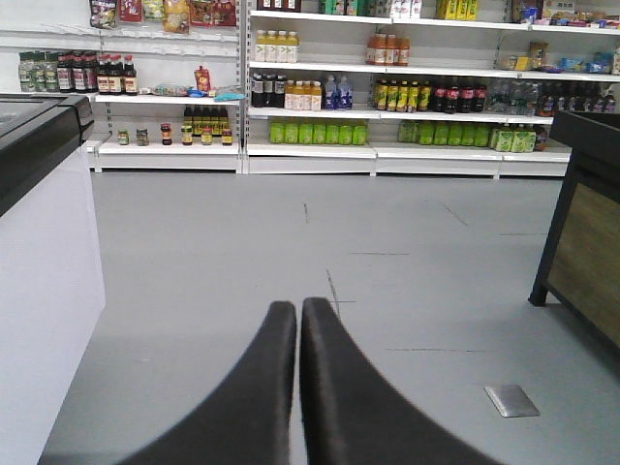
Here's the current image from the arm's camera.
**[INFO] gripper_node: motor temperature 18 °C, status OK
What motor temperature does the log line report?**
The log line reports a motor temperature of 18 °C.

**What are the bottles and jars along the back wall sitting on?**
White shelves

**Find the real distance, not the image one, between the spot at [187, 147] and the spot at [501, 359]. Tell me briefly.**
Looks like 230 centimetres.

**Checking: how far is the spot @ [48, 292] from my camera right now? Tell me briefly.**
It's about 81 centimetres away.

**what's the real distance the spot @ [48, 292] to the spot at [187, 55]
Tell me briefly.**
Around 273 centimetres, point to point.

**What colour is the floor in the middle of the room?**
The floor is grey.

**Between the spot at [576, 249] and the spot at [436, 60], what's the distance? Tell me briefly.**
Estimated: 215 centimetres.

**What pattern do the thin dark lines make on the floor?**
Large rectangular tiles or panels

